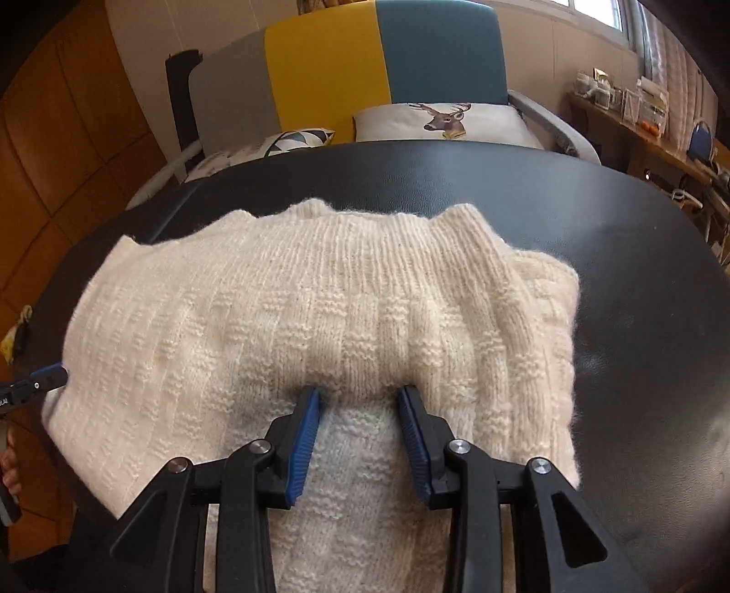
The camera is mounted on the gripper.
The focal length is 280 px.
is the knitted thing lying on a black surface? Yes, it's lying on a black surface.
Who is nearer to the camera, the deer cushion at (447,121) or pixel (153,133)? deer cushion at (447,121)
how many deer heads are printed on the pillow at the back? Just one
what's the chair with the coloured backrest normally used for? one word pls Sitting
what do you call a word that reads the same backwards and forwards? A palindrome
